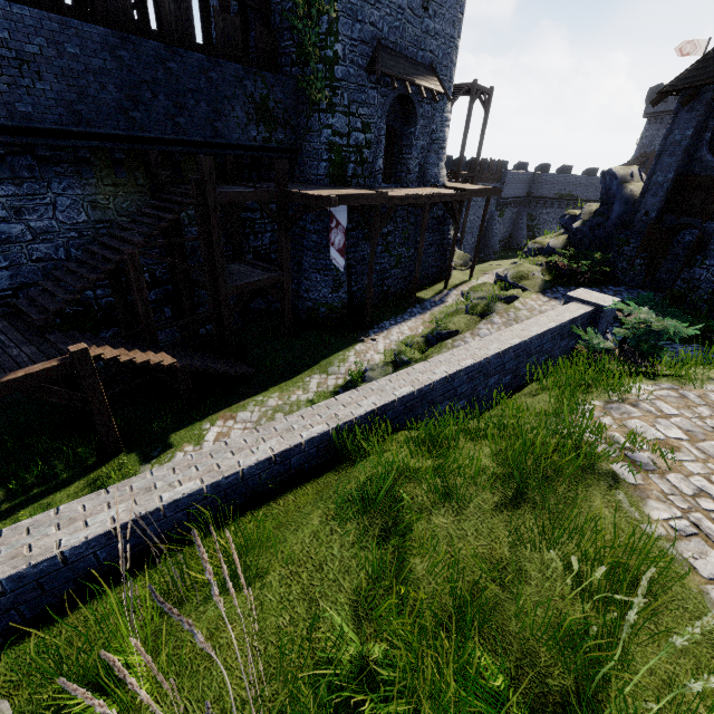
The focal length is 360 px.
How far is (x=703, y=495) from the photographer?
368cm

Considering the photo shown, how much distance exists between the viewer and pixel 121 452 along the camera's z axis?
9.43 metres

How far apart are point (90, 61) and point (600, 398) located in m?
15.1

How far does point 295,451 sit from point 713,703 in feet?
11.7

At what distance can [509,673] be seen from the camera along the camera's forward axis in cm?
233

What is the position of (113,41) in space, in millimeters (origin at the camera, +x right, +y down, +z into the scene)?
(-7042, -9104, 10312)

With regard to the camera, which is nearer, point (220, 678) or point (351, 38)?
point (220, 678)

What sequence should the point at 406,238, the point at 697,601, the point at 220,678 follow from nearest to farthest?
the point at 220,678, the point at 697,601, the point at 406,238

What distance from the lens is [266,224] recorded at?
57.0 feet

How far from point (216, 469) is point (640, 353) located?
311 inches

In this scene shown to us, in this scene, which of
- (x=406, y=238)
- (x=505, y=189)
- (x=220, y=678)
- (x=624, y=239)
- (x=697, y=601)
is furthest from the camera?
(x=505, y=189)

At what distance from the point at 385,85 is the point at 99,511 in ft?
64.7

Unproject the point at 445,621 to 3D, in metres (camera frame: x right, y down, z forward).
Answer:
(0.59, 1.77, 2.39)

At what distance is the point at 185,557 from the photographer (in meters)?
3.33

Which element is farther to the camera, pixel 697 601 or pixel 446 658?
pixel 697 601

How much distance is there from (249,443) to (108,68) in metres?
12.9

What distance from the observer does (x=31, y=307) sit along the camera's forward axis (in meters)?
9.32

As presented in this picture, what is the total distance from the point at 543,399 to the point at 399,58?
17.9 meters

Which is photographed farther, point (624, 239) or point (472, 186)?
point (472, 186)

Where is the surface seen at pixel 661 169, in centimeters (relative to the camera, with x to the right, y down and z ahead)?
(1273, -787, 1495)

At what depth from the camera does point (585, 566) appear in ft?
9.70

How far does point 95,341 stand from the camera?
30.8 ft

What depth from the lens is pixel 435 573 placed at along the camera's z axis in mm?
2898
